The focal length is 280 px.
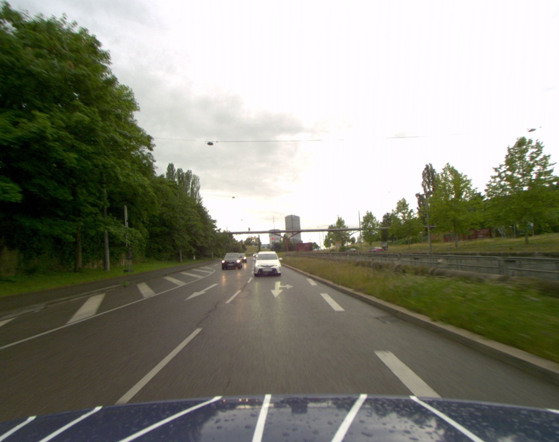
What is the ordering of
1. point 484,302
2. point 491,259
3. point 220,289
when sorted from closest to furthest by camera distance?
1. point 484,302
2. point 220,289
3. point 491,259

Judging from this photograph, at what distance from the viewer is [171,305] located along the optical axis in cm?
899

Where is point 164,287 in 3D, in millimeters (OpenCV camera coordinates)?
(-5965, 3431, 14007)

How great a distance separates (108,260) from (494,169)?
1722 inches

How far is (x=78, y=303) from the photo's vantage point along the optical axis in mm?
9877

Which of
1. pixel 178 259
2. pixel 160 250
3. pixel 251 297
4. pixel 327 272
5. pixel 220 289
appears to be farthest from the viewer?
pixel 178 259

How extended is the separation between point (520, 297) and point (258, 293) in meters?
7.97

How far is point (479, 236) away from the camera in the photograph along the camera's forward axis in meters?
61.7

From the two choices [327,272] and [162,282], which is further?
[162,282]

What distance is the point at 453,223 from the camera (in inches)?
1923

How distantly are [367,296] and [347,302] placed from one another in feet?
2.18

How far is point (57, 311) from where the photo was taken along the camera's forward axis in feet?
27.8

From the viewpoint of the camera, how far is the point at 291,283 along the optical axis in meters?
14.5

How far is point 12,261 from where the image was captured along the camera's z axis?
617 inches

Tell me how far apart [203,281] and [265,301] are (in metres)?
8.18

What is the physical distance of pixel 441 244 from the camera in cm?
6866

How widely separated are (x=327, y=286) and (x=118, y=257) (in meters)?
24.4

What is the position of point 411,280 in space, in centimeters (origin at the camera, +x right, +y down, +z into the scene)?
(381, 175, 825)

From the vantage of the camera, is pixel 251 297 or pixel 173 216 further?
pixel 173 216

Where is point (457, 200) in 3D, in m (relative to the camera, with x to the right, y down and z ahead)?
(27.21, -2.93, 45.20)

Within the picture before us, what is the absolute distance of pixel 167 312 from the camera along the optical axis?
7.99 metres

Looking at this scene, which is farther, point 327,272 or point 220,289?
point 327,272

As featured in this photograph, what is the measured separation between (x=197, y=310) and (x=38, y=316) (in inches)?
182
